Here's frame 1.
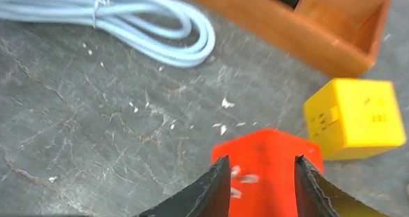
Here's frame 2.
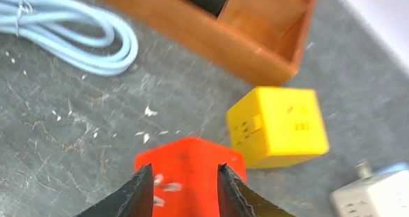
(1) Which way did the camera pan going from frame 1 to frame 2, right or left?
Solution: right
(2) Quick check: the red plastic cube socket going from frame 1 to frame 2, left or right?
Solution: left
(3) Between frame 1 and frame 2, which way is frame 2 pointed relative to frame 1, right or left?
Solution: right
